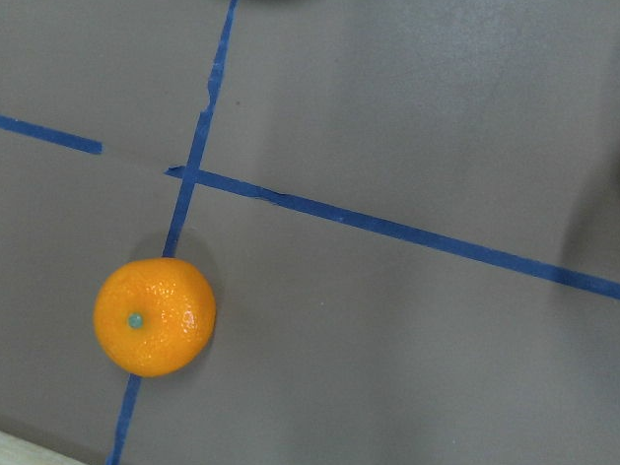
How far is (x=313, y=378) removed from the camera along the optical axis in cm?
31.6

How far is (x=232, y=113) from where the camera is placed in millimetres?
322

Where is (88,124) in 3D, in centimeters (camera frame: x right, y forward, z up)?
(-16.5, 34.0, 8.1)

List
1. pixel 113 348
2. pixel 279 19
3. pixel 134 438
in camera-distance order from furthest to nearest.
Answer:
pixel 134 438, pixel 279 19, pixel 113 348

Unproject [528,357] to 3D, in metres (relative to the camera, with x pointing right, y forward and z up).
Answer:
(0.141, 0.294, -0.080)

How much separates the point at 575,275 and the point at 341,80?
198mm

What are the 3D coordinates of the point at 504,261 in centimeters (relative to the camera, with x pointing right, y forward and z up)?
(12.6, 29.5, -1.9)

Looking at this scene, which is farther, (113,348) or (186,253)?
(186,253)

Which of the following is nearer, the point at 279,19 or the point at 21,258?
the point at 279,19

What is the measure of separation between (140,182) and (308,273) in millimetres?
140

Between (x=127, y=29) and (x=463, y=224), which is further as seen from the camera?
(x=127, y=29)

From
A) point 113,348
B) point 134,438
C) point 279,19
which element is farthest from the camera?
point 134,438

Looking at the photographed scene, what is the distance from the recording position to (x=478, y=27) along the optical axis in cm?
29.6

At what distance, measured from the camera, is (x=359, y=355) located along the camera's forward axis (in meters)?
0.311

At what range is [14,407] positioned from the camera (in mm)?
352

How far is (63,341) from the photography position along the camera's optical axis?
1.133ft

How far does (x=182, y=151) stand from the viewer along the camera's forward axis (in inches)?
12.93

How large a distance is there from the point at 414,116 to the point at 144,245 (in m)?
0.212

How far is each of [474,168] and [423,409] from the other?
163mm

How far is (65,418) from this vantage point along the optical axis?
0.345 meters

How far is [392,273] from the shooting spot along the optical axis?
1.005ft

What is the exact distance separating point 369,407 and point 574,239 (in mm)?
172

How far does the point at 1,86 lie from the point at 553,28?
1.310 feet
